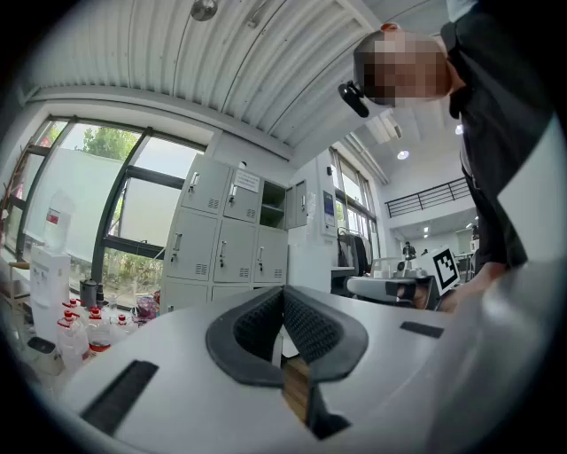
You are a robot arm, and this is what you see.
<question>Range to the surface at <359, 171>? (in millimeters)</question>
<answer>4940 millimeters</answer>
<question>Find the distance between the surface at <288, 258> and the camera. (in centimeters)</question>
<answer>119.6 centimeters</answer>
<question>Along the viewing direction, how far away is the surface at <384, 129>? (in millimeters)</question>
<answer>3353 millimeters</answer>
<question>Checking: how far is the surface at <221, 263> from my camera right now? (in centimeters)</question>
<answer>83.5 centimeters</answer>
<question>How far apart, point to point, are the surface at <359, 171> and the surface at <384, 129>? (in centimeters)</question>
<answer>193.5 centimeters</answer>
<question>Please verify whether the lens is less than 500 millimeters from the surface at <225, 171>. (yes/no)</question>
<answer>no</answer>
